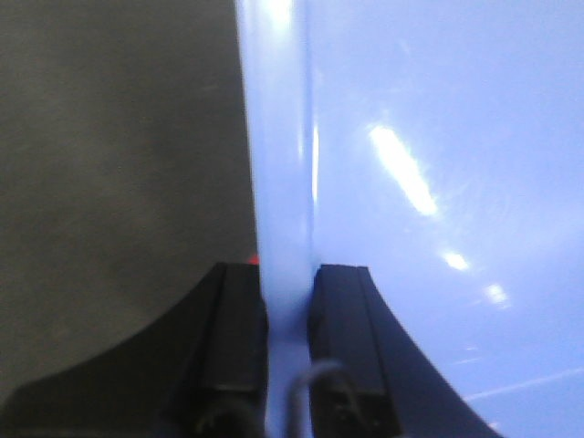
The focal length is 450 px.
Can you tell me whether the spot at pixel 370,305 or the spot at pixel 140,197 is closer to the camera? the spot at pixel 370,305
what is distance of the spot at pixel 106,43 to the camera
Roughly is fine. approx. 13 inches
What's nearer the camera in this picture, the spot at pixel 304,63 or the spot at pixel 400,77? the spot at pixel 304,63
How far is the spot at pixel 109,15 to the spot at pixel 140,197? Roughly is fine. approx. 6 inches
depth from camera for the spot at pixel 109,15
Roughly is fine. approx. 13 inches
Report the depth value at the spot at pixel 165,275. Roughly is fine. approx. 12 inches
Estimate the true distance between the spot at pixel 370,305 and the spot at pixel 400,77. Roughly is fine. approx. 3 inches
